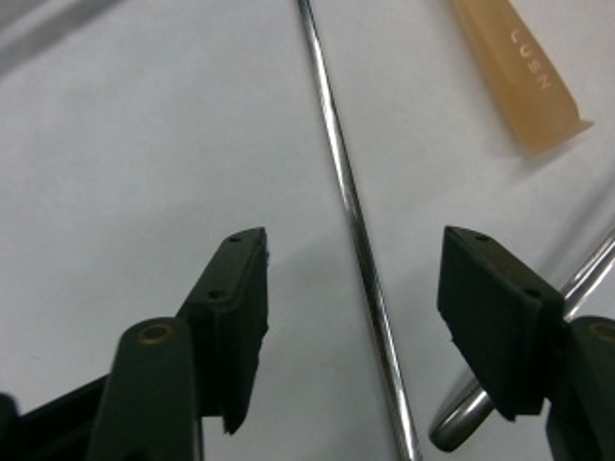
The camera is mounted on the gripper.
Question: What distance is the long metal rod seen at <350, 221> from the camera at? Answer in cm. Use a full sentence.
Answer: The estimated depth of the long metal rod seen at <350, 221> from the camera is 13.6 cm.

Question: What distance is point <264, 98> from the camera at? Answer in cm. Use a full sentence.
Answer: The estimated depth of point <264, 98> from the camera is 13.6 cm.

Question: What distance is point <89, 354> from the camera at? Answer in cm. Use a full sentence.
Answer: The estimated depth of point <89, 354> from the camera is 13.7 cm.

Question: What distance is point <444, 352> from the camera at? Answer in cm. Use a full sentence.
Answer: The estimated depth of point <444, 352> from the camera is 13.6 cm.

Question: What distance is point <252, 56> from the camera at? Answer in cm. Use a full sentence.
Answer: The estimated depth of point <252, 56> from the camera is 13.6 cm.

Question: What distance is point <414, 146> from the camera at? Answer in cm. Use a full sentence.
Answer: The estimated depth of point <414, 146> from the camera is 13.5 cm.

